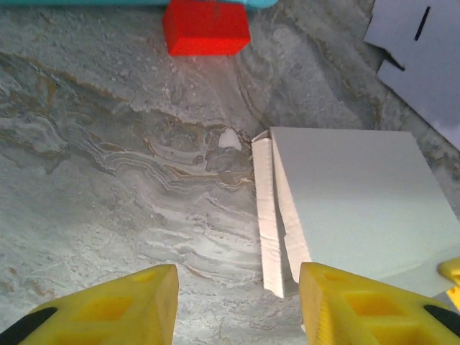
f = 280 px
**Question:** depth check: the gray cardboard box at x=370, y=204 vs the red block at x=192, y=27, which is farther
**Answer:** The gray cardboard box

